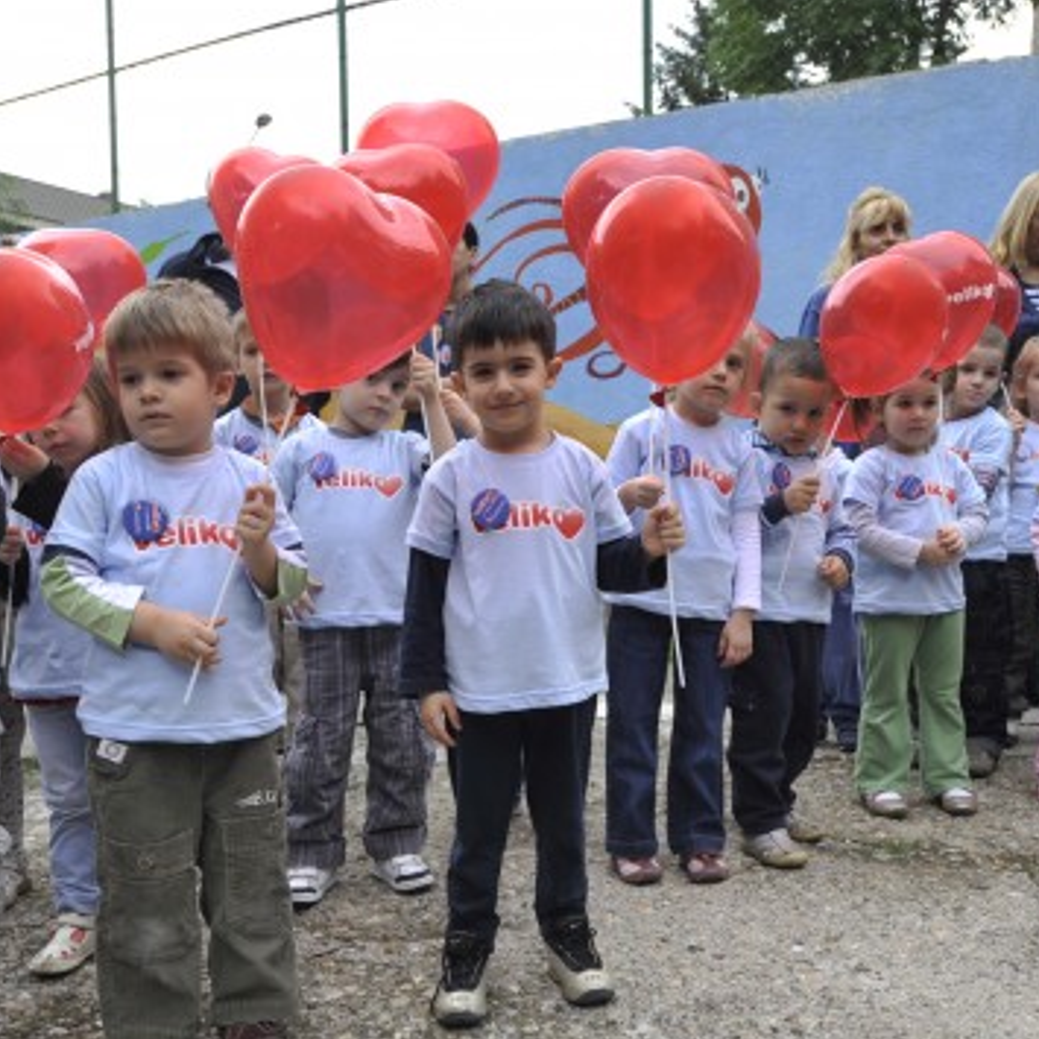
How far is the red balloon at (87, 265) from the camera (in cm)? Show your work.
Edges: (22, 238), (102, 329)
Physical span ≈ 32.2 cm
Span in the image = sqrt((102 - 22)^2 + (329 - 238)^2) = 121 px
Focal length ≈ 1230 px
Distance = focal length * physical span / span in the image = 1230 * 32.2 / 121 = 327.3 cm
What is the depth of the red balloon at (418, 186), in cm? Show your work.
Edges: (348, 155), (463, 236)
Physical span ≈ 37.8 cm
Span in the image = sqrt((463 - 348)^2 + (236 - 155)^2) = 141 px
Distance = focal length * physical span / span in the image = 1230 * 37.8 / 141 = 329.7 cm
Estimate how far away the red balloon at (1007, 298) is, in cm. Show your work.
Edges: (1010, 272), (1004, 335)
Physical span ≈ 23.4 cm
Span in the image = sqrt((1010 - 1004)^2 + (335 - 272)^2) = 63 px
Distance = focal length * physical span / span in the image = 1230 * 23.4 / 63 = 456.9 cm
